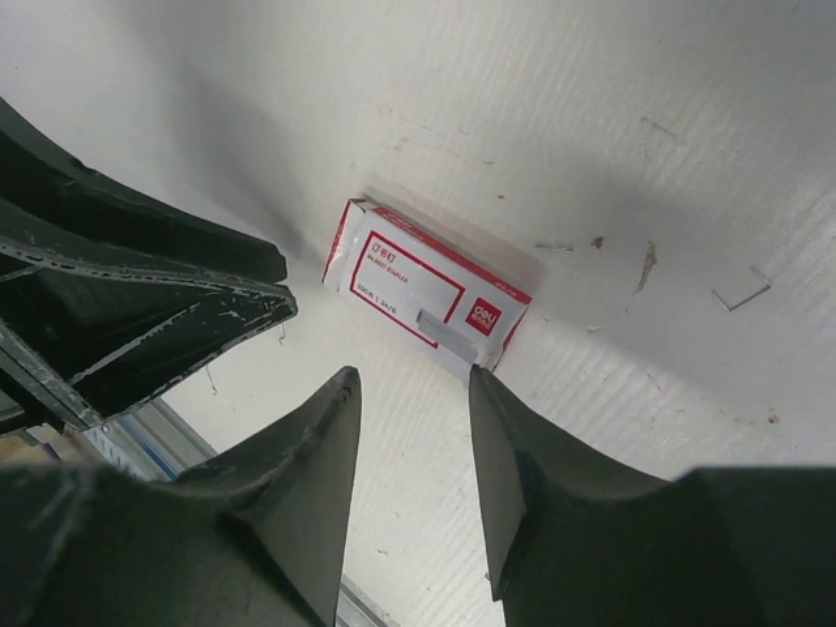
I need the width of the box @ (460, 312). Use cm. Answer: Approximately 3.6cm.
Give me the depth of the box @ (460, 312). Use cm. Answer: Approximately 17.7cm.
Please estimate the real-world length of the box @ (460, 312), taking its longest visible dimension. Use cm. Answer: Approximately 7.8cm.
